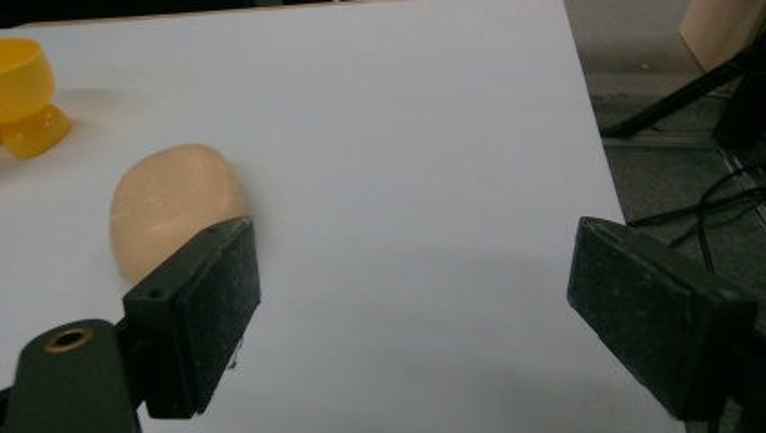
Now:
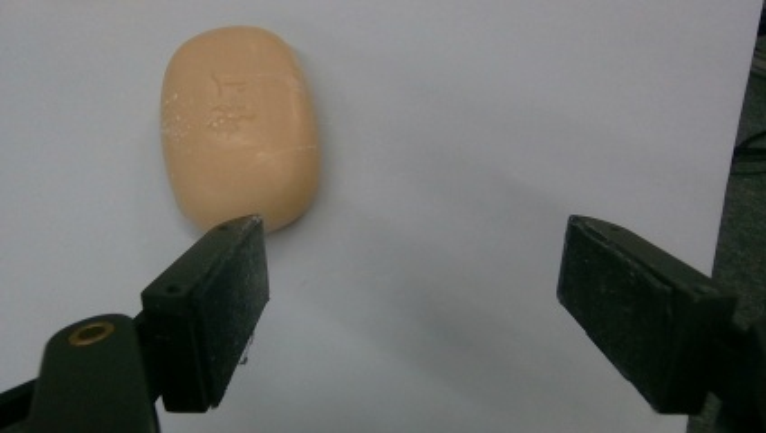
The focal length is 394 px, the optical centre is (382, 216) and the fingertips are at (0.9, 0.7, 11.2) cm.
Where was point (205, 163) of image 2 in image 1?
[141, 228]
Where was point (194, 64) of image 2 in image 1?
[138, 171]
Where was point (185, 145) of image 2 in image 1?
[126, 220]
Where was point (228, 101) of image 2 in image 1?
[163, 184]
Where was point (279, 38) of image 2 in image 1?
[208, 147]
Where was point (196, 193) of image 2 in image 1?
[133, 253]
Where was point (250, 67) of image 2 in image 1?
[183, 161]
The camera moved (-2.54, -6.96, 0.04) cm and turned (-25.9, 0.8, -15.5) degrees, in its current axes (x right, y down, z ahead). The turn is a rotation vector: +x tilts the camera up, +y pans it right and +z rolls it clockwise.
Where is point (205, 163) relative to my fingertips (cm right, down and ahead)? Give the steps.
Same point in image 1: (141, 228)
Lens distortion: small
Without the rotation = (141, 228) rotated by (25.9, -0.8, 15.5) degrees = (132, -39)
Shift in y = -39 − 163 = -202 px
Pixels from centre = -39 − 216 = -255 px
Depth = (focal length × move down − pixels from centre × move ahead) ÷ shift = (394 × (-6.96) − (-255) × 0.04) ÷ (-202) = (-2742.24 − (-10.2)) ÷ (-202) = -2732.04 ÷ (-202) = 13.5 cm
Right of the camera = (x − centre x) × depth ÷ focal length = (205 − 382) × 13.5 ÷ 394 = -6.1 cm
Down from the camera = (y − centre y) × depth ÷ focal length = (163 − 216) × 13.5 ÷ 394 = -1.8 cm
From the fingertips = (right, down, depth) − fingertips = (-6.1, -1.8, 13.5) − (0.9, 0.7, 11.2) = (-7.0, -2.5, 2.3) cm
Would the fingertips close on that exact spot? no
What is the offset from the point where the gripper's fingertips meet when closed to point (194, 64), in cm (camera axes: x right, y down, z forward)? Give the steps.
Same point in image 1: (138, 171)
Lens distortion: small
Without the rotation = (138, 171) rotated by (25.9, -0.8, 15.5) degrees = (127, -121)
Shift in y = -121 − 64 = -185 px
Pixels from centre = -121 − 216 = -337 px
Depth = (focal length × move down − pixels from centre × move ahead) ÷ shift = (394 × (-6.96) − (-337) × 0.04) ÷ (-185) = (-2742.24 − (-13.48)) ÷ (-185) = -2728.76 ÷ (-185) = 14.8 cm
Right of the camera = (x − centre x) × depth ÷ focal length = (194 − 382) × 14.8 ÷ 394 = -7.1 cm
Down from the camera = (y − centre y) × depth ÷ focal length = (64 − 216) × 14.8 ÷ 394 = -5.7 cm
From the fingertips = (right, down, depth) − fingertips = (-7.1, -5.7, 14.8) − (0.9, 0.7, 11.2) = (-8.0, -6.4, 3.6) cm
Would the fingertips close on that exact spot? no
